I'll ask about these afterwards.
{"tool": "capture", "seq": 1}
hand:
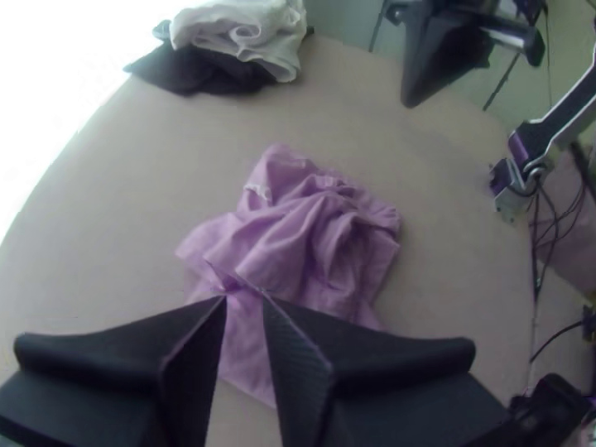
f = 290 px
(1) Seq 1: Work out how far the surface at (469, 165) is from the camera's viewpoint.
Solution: Roughly 16.6 in
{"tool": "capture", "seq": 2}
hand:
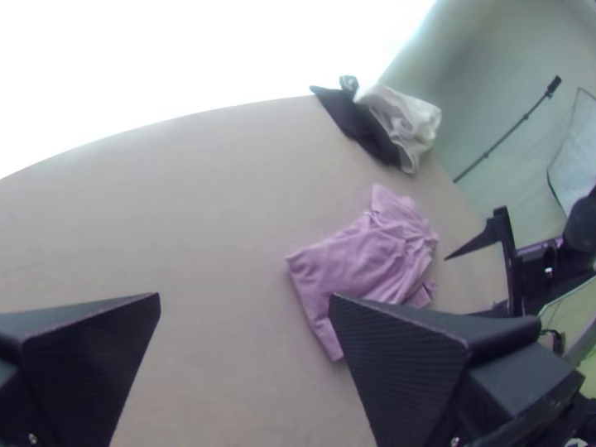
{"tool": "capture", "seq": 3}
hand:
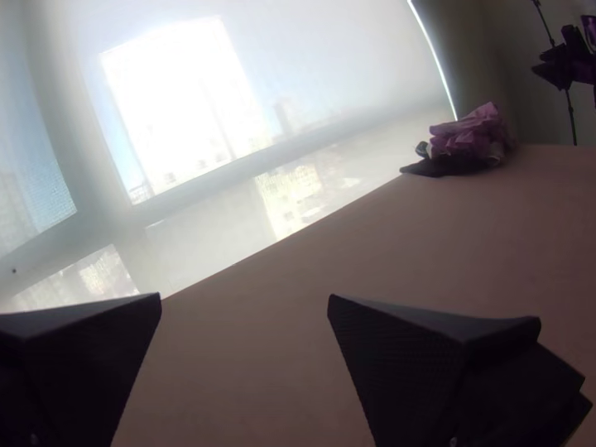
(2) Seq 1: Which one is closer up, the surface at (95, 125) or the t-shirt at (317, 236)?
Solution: The t-shirt at (317, 236)
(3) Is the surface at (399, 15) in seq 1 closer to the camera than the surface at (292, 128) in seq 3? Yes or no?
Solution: Yes
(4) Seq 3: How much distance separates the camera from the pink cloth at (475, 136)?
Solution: Roughly 22.5 in
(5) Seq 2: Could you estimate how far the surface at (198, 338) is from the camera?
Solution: Roughly 10.0 in
